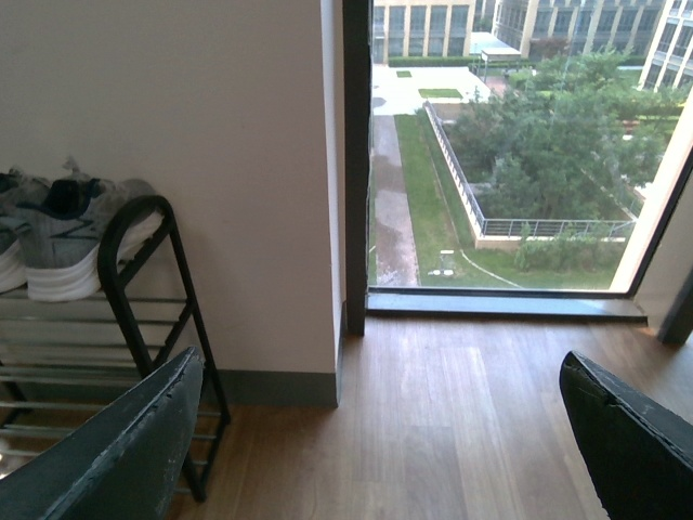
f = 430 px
range to pixel <513, 157>	39.6 inches
extra camera distance pixel <325, 451> compared to pixel <588, 398>	31.3 inches
pixel <255, 41> z-depth	20.9 inches
distance from pixel <513, 157> to pixel <588, 398>	40.1 inches
distance camera to pixel <598, 245>	45.1 inches
closer to viewer pixel <489, 295> vs pixel <566, 86>	pixel <566, 86>
